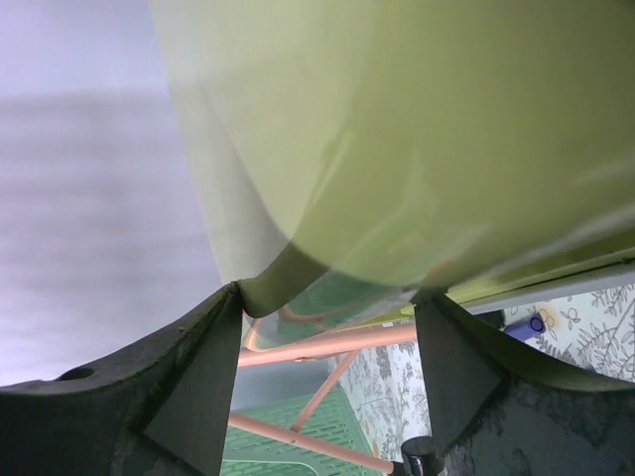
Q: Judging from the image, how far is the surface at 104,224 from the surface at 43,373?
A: 32cm
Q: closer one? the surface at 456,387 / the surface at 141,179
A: The surface at 456,387
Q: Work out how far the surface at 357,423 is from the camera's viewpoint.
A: 72cm
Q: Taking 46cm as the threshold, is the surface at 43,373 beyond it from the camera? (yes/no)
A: Yes
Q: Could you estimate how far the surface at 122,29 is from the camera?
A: 40cm
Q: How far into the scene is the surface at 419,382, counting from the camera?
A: 45cm
